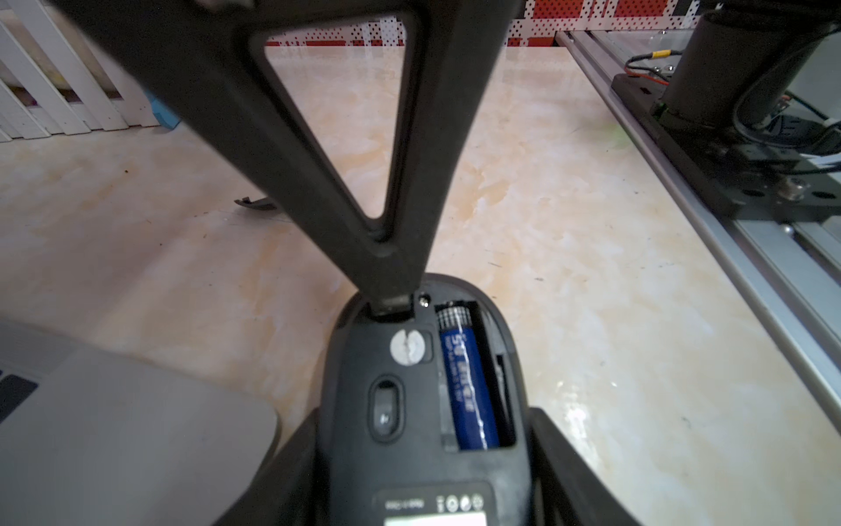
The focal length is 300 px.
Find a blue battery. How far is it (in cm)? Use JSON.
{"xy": [474, 421], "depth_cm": 7.6}
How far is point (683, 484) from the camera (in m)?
0.089
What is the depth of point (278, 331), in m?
0.126
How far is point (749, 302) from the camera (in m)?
0.131
